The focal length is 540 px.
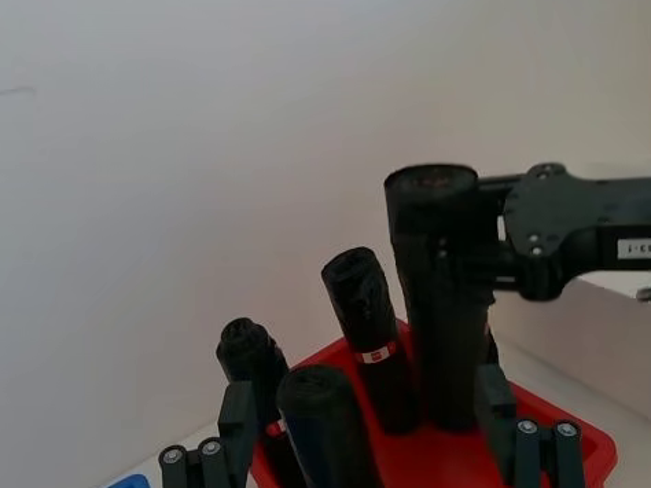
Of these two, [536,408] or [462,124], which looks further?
[462,124]

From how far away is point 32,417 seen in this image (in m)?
0.482

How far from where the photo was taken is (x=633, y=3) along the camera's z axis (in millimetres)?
704

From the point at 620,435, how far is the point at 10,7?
22.02 inches

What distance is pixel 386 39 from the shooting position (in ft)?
1.805

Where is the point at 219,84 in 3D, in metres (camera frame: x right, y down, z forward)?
(-0.096, -0.145, 0.487)

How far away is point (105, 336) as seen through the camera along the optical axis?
0.494 metres

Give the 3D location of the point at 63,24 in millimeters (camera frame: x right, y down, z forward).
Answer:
(-207, -174, 422)

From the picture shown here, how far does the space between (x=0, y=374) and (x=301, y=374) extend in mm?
307

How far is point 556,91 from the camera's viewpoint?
0.675 metres

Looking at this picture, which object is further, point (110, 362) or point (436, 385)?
point (110, 362)

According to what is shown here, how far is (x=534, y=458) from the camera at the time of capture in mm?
147

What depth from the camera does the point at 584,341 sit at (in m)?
0.418

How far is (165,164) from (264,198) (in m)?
0.100

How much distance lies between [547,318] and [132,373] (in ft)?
1.228

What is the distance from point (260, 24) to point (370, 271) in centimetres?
25.7

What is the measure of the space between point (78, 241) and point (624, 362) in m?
0.442

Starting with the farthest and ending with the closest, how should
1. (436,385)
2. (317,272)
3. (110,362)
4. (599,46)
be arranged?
(599,46)
(317,272)
(110,362)
(436,385)

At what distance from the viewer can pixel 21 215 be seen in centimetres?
44.1

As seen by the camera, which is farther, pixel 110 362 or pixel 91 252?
pixel 110 362

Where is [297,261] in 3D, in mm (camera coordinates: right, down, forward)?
(-29, 18, 565)

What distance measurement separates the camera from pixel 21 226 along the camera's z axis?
0.443m

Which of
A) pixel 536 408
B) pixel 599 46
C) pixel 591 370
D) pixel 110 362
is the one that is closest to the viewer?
pixel 536 408
